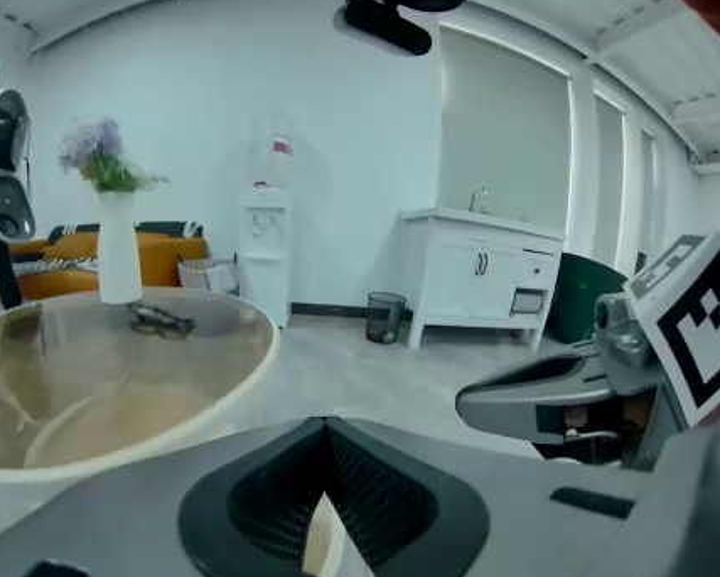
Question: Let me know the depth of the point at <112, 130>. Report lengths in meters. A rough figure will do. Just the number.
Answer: 0.28

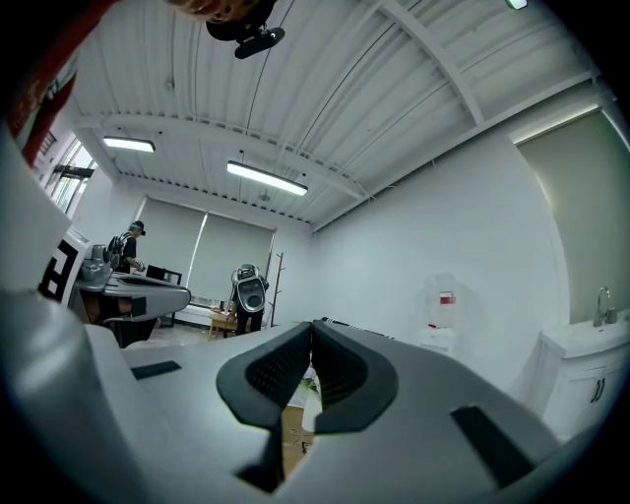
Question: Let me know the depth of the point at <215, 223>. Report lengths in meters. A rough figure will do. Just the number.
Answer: 3.08

